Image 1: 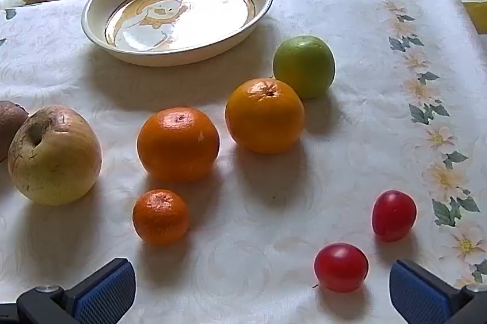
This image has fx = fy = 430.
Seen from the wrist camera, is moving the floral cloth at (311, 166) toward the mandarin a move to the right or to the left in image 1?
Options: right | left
left
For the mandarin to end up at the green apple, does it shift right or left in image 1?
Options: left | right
right
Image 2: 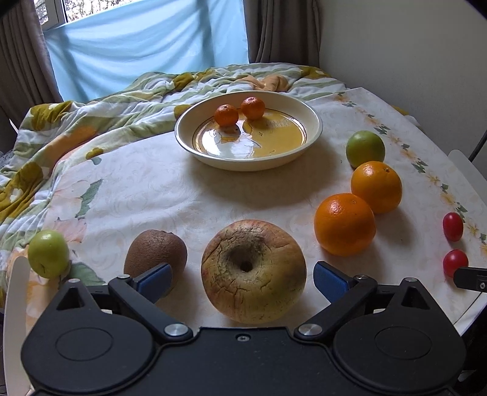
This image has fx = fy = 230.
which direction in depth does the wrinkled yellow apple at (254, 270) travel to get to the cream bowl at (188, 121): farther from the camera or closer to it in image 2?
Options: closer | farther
farther
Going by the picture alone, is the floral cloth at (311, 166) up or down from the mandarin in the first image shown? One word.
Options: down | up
up
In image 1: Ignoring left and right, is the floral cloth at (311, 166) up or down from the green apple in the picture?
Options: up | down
down
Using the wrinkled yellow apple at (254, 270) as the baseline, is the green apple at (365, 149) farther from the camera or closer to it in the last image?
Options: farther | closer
farther
